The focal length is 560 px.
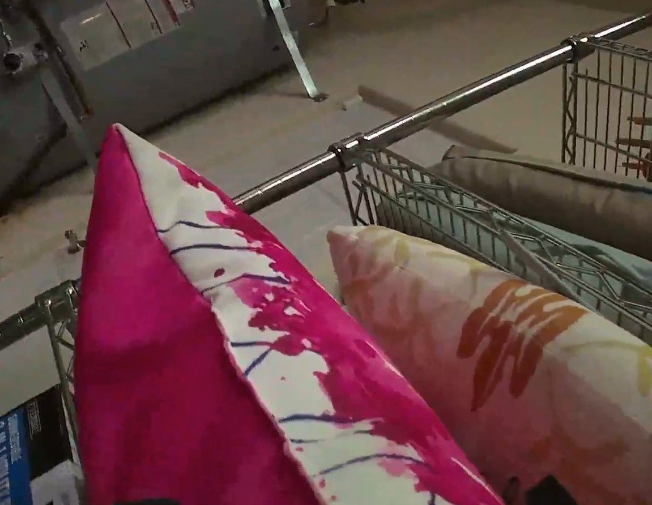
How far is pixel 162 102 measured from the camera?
7.146ft

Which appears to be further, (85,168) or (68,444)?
(85,168)

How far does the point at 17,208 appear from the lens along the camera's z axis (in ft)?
6.841

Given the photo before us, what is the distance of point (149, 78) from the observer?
2.078 meters

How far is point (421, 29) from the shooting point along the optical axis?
2.528 meters

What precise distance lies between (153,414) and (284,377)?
0.058 meters

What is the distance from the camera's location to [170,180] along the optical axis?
305 millimetres

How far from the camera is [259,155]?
1932mm

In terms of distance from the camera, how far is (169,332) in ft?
0.784

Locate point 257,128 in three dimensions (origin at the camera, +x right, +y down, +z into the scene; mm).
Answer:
(-250, -460, 2102)

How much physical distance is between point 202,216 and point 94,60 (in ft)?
6.274

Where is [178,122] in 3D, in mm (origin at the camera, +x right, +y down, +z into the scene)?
(-600, -539, 2335)

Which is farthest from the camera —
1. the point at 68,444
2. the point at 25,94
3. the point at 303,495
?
the point at 25,94

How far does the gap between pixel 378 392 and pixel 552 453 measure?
7.9 centimetres

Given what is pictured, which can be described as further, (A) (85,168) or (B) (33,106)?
(A) (85,168)

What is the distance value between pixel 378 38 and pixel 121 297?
8.223ft

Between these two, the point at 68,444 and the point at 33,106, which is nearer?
the point at 68,444

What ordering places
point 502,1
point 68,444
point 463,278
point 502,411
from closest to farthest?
point 502,411 < point 463,278 < point 68,444 < point 502,1

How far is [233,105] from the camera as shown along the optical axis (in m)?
2.330

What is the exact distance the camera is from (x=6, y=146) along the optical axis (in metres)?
1.888

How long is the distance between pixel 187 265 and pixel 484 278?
15.2cm

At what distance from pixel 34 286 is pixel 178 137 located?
829 mm

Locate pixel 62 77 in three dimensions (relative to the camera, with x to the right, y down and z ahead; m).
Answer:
(-0.885, -0.604, 1.901)
